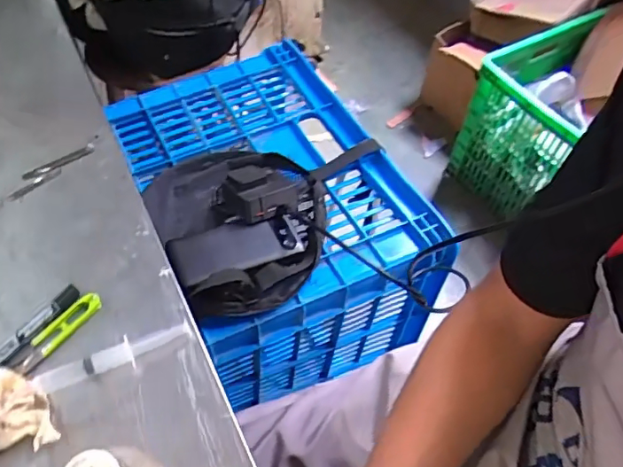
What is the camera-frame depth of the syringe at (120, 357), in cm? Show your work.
Edges: (38, 387), (189, 326)
True size parallel to the image plane ≈ 13.9 cm
Apparent size = √((189 - 38)² + (387 - 326)²) = 163 px
Focal length ≈ 510 px
Depth = focal length · true size / apparent size = 510 · 13.9 / 163 = 43.5 cm
